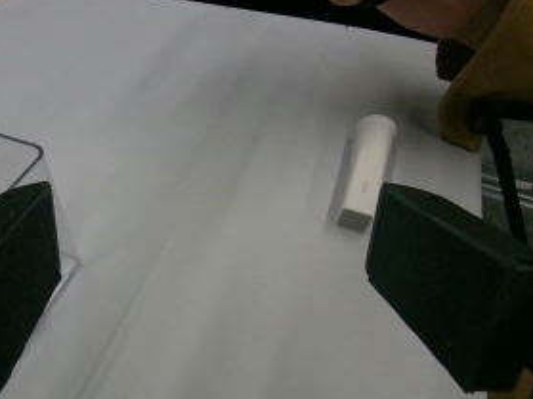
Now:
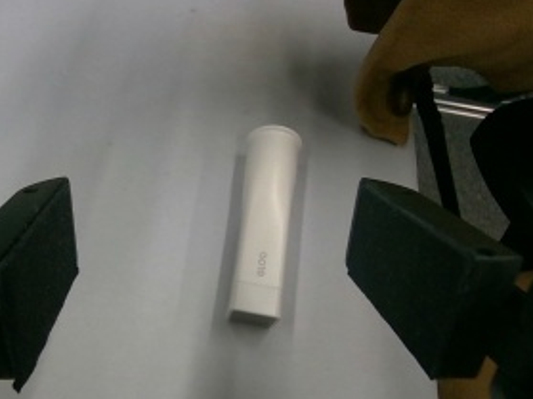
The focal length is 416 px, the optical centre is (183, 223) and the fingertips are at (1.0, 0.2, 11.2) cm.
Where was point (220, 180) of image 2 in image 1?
[334, 151]
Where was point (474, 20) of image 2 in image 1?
[525, 65]
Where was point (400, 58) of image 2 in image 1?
[474, 88]
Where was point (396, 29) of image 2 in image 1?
[473, 67]
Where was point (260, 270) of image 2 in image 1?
[363, 190]
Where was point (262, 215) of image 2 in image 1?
[368, 159]
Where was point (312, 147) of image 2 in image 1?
[402, 142]
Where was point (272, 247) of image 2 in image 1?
[373, 177]
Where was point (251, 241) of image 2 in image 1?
[357, 175]
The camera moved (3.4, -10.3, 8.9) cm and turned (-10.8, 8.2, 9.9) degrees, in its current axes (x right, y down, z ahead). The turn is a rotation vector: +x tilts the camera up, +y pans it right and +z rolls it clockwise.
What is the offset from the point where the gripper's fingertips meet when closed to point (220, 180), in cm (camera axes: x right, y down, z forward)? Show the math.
Match in image 1: (334, 151)
Lens distortion: small
Without the rotation = (334, 151) rotated by (10.8, -8.2, -9.9) degrees = (255, 51)
Shift in y = 51 − 180 = -129 px
Pixels from centre = 51 − 223 = -172 px
Depth = (focal length × move down − pixels from centre × move ahead) ÷ shift = (416 × (-10.3) − (-172) × 8.9) ÷ (-129) = (-4284.8 − (-1530.8)) ÷ (-129) = -2754 ÷ (-129) = 21.3 cm
Right of the camera = (x − centre x) × depth ÷ focal length = (220 − 183) × 21.3 ÷ 416 = 1.9 cm
Down from the camera = (y − centre y) × depth ÷ focal length = (180 − 223) × 21.3 ÷ 416 = -2.2 cm
From the fingertips = (right, down, depth) − fingertips = (1.9, -2.2, 21.3) − (1.0, 0.2, 11.2) = (0.9, -2.4, 10.1) cm
Between the fingers? no
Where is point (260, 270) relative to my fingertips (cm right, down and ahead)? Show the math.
Match in image 1: (363, 190)
Lens distortion: small
Without the rotation = (363, 190) rotated by (10.8, -8.2, -9.9) degrees = (287, 87)
Shift in y = 87 − 270 = -183 px
Pixels from centre = 87 − 223 = -136 px
Depth = (focal length × move down − pixels from centre × move ahead) ÷ shift = (416 × (-10.3) − (-136) × 8.9) ÷ (-183) = (-4284.8 − (-1210.4)) ÷ (-183) = -3074.4 ÷ (-183) = 16.8 cm
Right of the camera = (x − centre x) × depth ÷ focal length = (260 − 183) × 16.8 ÷ 416 = 3.1 cm
Down from the camera = (y − centre y) × depth ÷ focal length = (270 − 223) × 16.8 ÷ 416 = 1.9 cm
From the fingertips = (right, down, depth) − fingertips = (3.1, 1.9, 16.8) − (1.0, 0.2, 11.2) = (2.1, 1.7, 5.6) cm
Between the fingers? no
